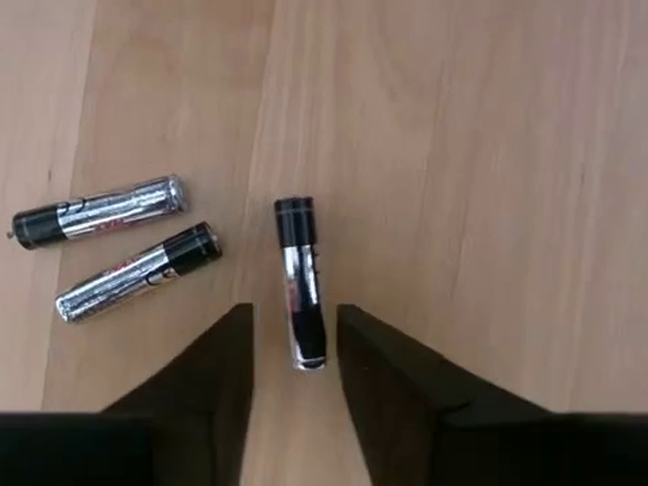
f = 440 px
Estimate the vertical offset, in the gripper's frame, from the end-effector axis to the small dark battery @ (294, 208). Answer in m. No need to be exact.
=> 0.03 up
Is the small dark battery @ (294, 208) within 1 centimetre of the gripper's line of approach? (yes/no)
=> No
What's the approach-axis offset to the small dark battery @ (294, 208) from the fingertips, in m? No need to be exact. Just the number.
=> 0.01
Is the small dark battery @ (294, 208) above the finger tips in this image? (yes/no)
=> Yes
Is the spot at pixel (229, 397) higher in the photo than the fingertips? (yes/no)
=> No
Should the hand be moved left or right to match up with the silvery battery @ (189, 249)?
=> left
